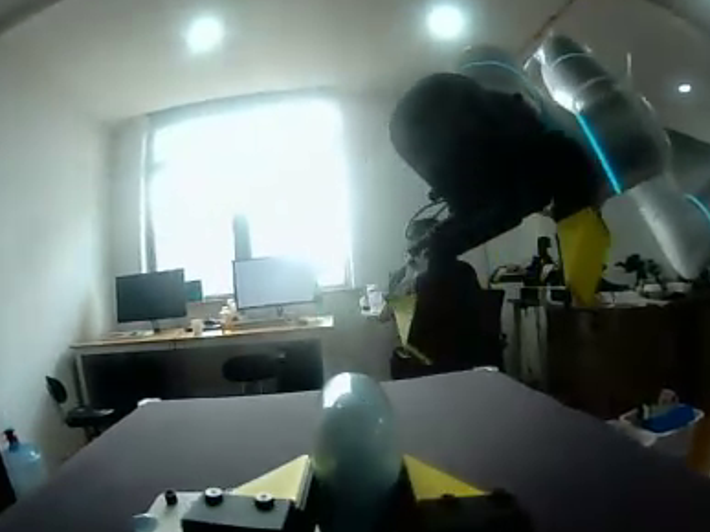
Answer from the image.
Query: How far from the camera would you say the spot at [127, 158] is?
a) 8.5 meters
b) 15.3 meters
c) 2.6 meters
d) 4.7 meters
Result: c) 2.6 meters
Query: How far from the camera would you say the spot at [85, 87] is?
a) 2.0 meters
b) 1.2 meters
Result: a) 2.0 meters
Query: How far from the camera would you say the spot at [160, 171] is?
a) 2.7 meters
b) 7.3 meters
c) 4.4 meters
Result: a) 2.7 meters
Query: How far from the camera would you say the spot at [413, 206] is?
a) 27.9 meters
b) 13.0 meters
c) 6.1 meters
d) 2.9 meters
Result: d) 2.9 meters
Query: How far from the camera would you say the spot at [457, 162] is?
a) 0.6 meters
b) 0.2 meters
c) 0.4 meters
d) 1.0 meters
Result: b) 0.2 meters
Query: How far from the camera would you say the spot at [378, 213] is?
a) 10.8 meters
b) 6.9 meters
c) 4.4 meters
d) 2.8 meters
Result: d) 2.8 meters
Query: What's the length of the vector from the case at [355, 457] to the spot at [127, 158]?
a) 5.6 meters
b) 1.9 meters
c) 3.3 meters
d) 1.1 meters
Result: c) 3.3 meters
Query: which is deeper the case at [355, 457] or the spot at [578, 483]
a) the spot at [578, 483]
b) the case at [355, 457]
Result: a) the spot at [578, 483]
